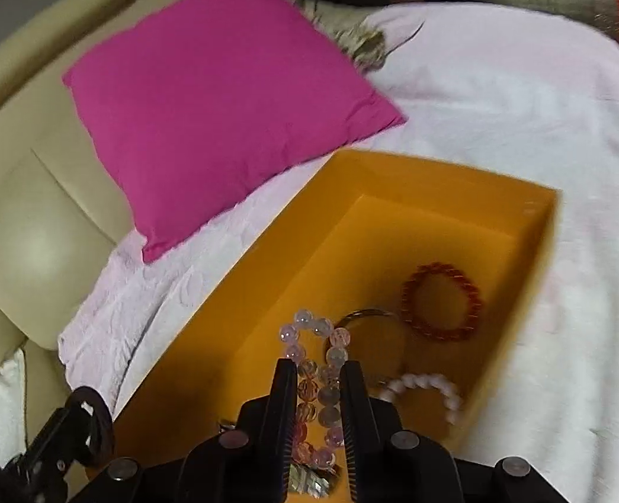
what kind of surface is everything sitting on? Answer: a seat covered with white cloth
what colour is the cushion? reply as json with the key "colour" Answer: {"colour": "pink"}
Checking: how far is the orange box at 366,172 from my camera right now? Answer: Roughly 0.329 metres.
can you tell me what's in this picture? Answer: a black gripper is holding a beaded bracelet over an open box with other bracelets in it, next to a cushion on a white cloth.
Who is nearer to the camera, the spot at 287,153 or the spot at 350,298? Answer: The spot at 350,298.
